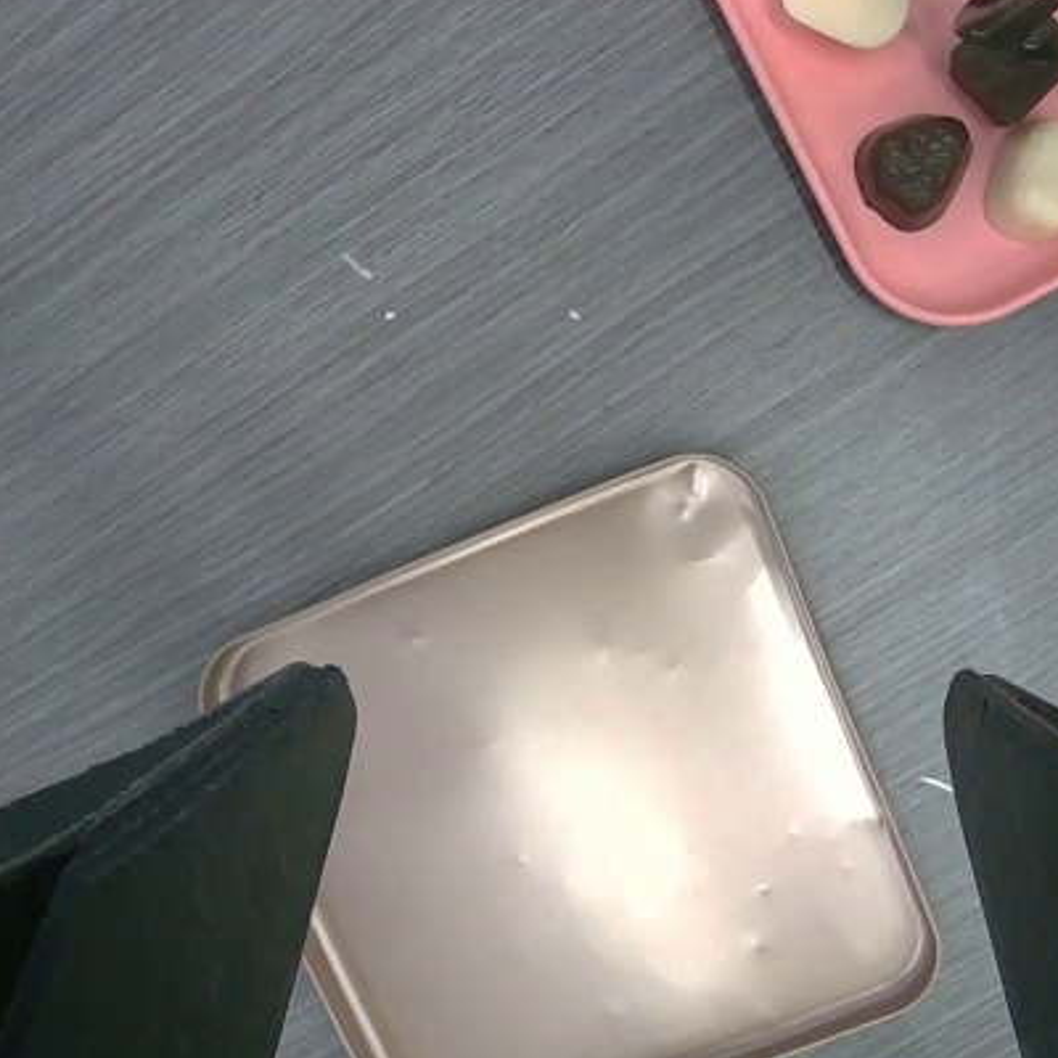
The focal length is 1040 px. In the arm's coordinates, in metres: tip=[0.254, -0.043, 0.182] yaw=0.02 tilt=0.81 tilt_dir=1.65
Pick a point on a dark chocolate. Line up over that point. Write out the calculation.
Dark chocolate: pixel (911, 162)
Where the gripper would land: (686, 583)
Offset right in the picture ≈ 0.063 m
Offset up in the picture ≈ 0.118 m
Picture right, in the arm's axes = (cos(yaw), sin(yaw)) = (cos(0.02), sin(0.02)) = (1.000, 0.020)
Picture up, in the arm's axes = (-sin(yaw), cos(yaw)) = (-0.020, 1.000)
Move = offset right · picture right + offset up · picture up = 0.063 · (1.000, 0.020) + 0.118 · (-0.020, 1.000) = (0.061, 0.119) m
Target = tip + move = (0.254, -0.043) + (0.061, 0.119) = (0.315, 0.076) m
Length of the move = √(0.061² + 0.119²) = 0.134 m
Lined up to begin with (within 0.02 m)? 0.134 ≥ 0.02, so no
